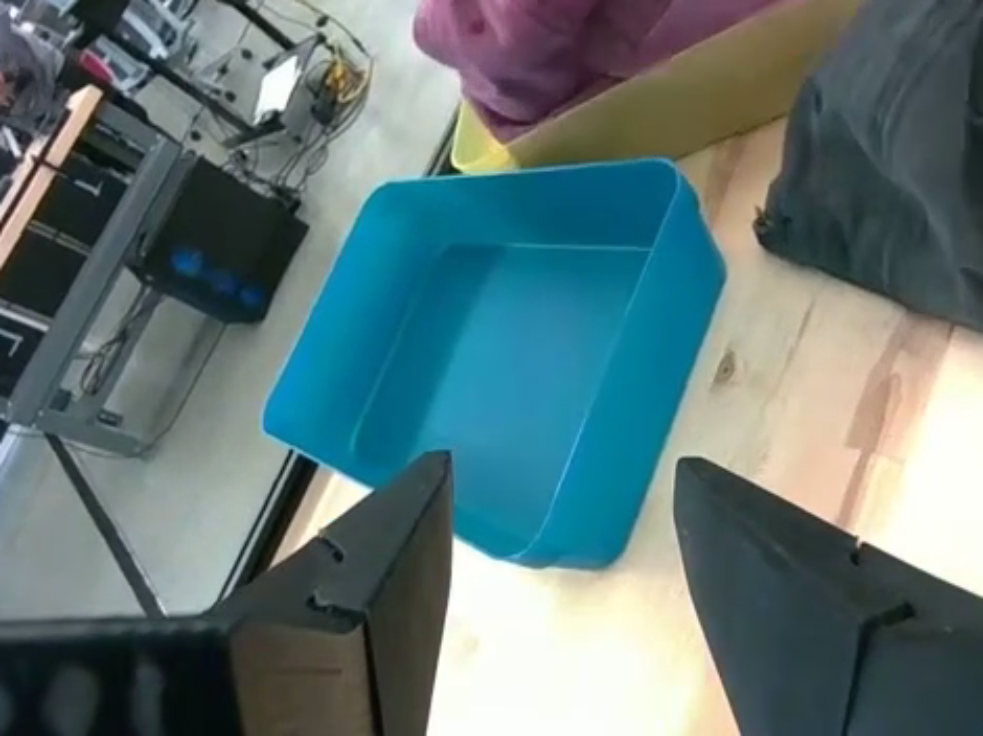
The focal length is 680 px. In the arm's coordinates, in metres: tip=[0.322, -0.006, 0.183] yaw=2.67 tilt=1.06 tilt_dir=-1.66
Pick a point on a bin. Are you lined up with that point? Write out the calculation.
Bin: pixel (630, 465)
Where the gripper would land, going straight down: (831, 660)
Gap right in the picture ≈ -0.057 m
Gap up in the picture ≈ 0.081 m
Picture right, in the arm's axes = (cos(yaw), sin(yaw)) = (cos(2.67), sin(2.67)) = (-0.891, 0.454)
Picture up, in the arm's axes = (-sin(yaw), cos(yaw)) = (-0.454, -0.891)
Move = gap right × picture right + gap up × picture up = -0.057 × (-0.891, 0.454) + 0.081 × (-0.454, -0.891) = (0.014, -0.098) m
Target = tip + move = (0.322, -0.006) + (0.014, -0.098) = (0.336, -0.104) m
Length of the move = √(0.014² + (-0.098)²) = 0.099 m
Lined up (within 0.02 m)? 0.099 ≥ 0.02, so no
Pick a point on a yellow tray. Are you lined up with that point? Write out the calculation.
Yellow tray: pixel (672, 88)
Where the gripper would land, going straight down: (831, 660)
Gap right in the picture ≈ 0.003 m
Gap up in the picture ≈ 0.247 m
Picture right, in the arm's axes = (cos(yaw), sin(yaw)) = (cos(2.67), sin(2.67)) = (-0.891, 0.454)
Picture up, in the arm's axes = (-sin(yaw), cos(yaw)) = (-0.454, -0.891)
Move = gap right × picture right + gap up × picture up = 0.003 × (-0.891, 0.454) + 0.247 × (-0.454, -0.891) = (-0.115, -0.219) m
Target = tip + move = (0.322, -0.006) + (-0.115, -0.219) = (0.207, -0.225) m
Length of the move = √((-0.115)² + (-0.219)²) = 0.247 m
Lined up (within 0.02 m)? 0.247 ≥ 0.02, so no
